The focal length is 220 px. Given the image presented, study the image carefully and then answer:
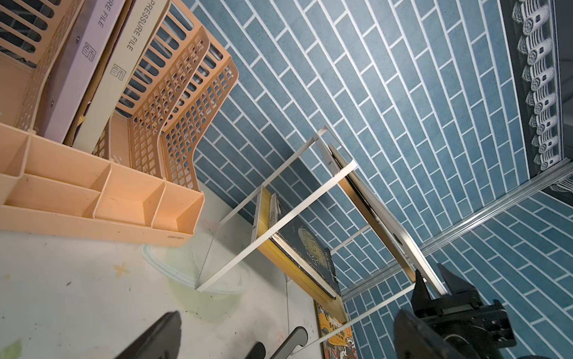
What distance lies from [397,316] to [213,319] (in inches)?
16.14

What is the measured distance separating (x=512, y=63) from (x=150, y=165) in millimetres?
900

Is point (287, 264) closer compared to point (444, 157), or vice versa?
point (287, 264)

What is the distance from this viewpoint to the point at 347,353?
67.2cm

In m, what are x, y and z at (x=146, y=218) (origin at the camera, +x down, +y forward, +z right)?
(0.062, 0.374, -0.235)

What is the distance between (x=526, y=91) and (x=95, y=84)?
97.8 centimetres

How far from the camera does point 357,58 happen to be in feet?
1.791

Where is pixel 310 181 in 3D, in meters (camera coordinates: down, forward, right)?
(0.010, 0.727, 0.078)

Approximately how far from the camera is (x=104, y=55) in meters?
0.245

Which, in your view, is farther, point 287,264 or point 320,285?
point 320,285

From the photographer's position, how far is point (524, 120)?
0.681m

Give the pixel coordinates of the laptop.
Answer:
(390, 220)

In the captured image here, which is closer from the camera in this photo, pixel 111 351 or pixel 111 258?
pixel 111 351

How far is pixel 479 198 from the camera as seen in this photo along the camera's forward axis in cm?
82.3

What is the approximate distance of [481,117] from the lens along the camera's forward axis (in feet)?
2.170

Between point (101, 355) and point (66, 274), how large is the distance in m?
0.103

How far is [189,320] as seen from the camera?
369 millimetres

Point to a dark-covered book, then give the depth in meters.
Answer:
(305, 250), 0.445 meters

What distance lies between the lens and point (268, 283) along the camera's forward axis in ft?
1.978
